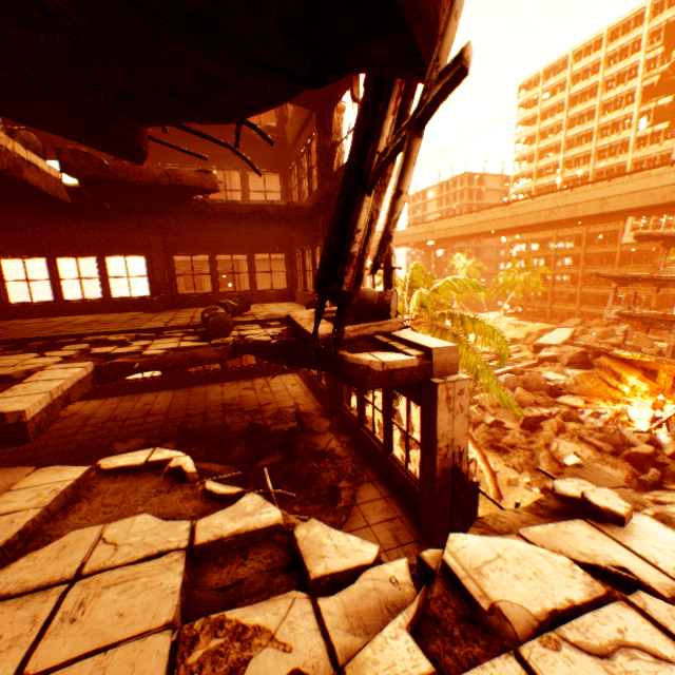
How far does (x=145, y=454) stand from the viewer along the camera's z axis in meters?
3.67

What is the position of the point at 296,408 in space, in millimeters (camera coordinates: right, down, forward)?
(-1270, 2226, 10555)

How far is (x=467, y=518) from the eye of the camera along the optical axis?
4645mm

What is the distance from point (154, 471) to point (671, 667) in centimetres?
367

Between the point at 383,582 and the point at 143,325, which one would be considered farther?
the point at 143,325

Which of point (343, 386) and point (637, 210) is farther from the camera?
point (637, 210)

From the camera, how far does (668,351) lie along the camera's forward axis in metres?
24.6

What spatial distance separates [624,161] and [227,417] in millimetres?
61998

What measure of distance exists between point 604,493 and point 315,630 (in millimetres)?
2069

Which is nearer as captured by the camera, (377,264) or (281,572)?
(377,264)

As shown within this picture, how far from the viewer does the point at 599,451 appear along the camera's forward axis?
17.1 m

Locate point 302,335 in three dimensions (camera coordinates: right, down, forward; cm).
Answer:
(-56, -3, 538)

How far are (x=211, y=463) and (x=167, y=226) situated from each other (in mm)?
7078

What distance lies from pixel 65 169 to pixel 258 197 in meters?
22.2

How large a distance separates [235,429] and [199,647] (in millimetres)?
8407

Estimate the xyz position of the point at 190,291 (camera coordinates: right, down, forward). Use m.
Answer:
(-10.82, -3.37, 24.81)

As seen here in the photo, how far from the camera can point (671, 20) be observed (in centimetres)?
4050

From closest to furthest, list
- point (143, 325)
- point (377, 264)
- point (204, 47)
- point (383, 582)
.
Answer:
point (377, 264) < point (204, 47) < point (383, 582) < point (143, 325)

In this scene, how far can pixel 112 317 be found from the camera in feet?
34.0

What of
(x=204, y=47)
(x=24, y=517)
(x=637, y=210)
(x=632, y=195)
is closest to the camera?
(x=204, y=47)

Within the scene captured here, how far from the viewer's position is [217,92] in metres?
1.63

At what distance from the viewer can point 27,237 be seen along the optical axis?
10.6m

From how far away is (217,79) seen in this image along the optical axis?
152 cm
